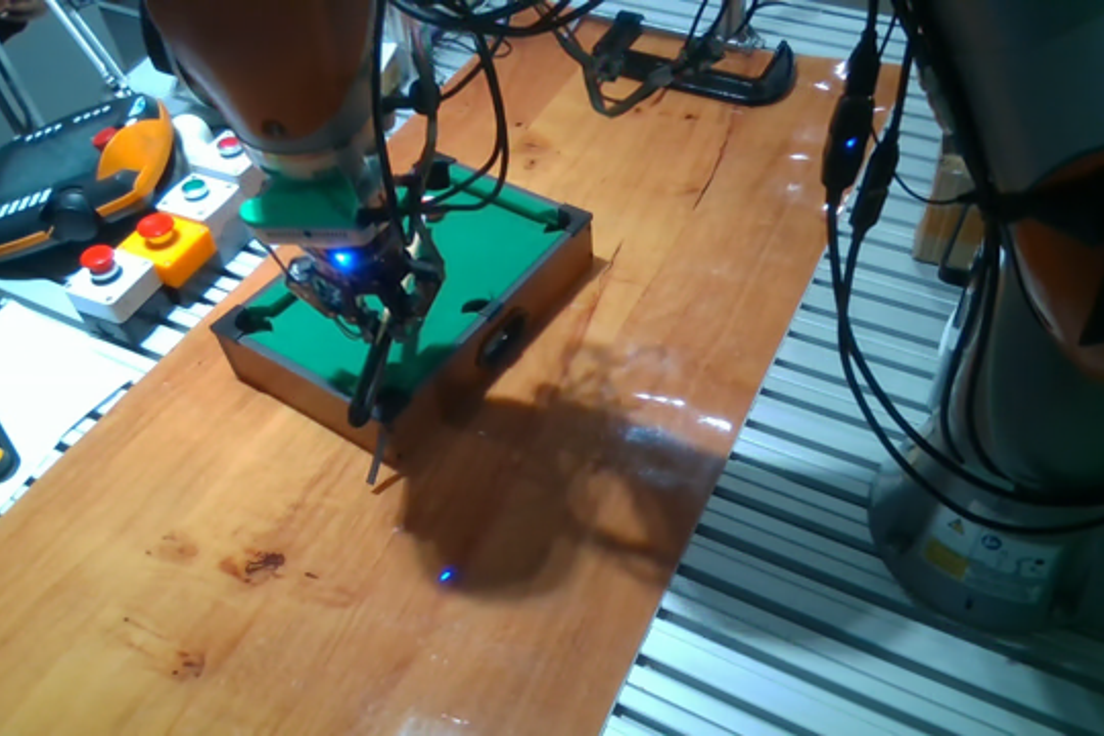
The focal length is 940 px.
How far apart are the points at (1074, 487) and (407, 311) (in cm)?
55.4
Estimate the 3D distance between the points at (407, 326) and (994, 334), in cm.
49.9
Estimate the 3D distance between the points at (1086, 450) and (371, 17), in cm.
55.5
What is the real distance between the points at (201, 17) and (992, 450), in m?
0.58
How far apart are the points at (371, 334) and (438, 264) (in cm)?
11.5
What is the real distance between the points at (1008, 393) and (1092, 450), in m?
0.07
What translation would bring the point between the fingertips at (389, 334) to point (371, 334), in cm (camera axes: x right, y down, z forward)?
-1.4, 0.1, -1.4
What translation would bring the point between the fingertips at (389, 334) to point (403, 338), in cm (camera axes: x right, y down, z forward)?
1.6, 0.4, -1.3
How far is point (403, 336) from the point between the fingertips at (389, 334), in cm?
2.3
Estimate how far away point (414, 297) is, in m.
0.85
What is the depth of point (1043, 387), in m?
0.66
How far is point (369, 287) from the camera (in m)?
0.81
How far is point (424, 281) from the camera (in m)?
0.81
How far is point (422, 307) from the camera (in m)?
0.83
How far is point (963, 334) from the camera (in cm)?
70.8
